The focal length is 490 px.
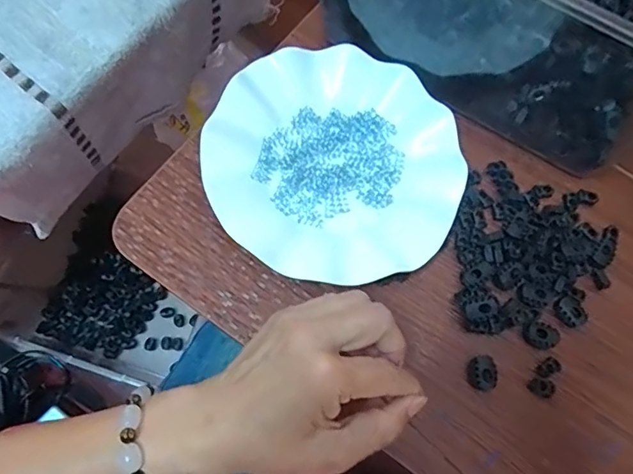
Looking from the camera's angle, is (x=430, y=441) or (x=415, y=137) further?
(x=415, y=137)

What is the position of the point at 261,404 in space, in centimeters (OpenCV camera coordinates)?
(-2.7, 8.2, 23.9)

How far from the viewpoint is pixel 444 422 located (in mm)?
317

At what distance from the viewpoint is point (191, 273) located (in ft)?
1.117

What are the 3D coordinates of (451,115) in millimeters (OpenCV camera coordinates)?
(103, -92, 368)

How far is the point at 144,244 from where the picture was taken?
34.2 cm

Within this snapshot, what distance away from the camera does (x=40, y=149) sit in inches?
15.73

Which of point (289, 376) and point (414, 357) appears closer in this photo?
point (289, 376)

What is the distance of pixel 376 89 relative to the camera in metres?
0.378

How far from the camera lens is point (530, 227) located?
14.07 inches

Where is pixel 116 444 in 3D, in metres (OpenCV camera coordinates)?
(-0.102, 0.106, 0.249)

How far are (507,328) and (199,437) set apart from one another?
221mm

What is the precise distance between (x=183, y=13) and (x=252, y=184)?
0.220 meters

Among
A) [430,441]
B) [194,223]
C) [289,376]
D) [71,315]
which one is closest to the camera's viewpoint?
[289,376]

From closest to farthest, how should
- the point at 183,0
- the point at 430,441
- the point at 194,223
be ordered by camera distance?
the point at 430,441, the point at 194,223, the point at 183,0

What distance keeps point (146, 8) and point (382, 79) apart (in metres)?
0.222

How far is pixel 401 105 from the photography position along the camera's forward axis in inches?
14.80

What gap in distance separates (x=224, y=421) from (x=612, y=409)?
0.852ft

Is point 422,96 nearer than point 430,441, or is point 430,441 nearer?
point 430,441

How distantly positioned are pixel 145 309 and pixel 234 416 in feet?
2.030

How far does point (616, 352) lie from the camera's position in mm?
344

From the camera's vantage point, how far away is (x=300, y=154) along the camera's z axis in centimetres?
36.3

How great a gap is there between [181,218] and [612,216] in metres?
0.324
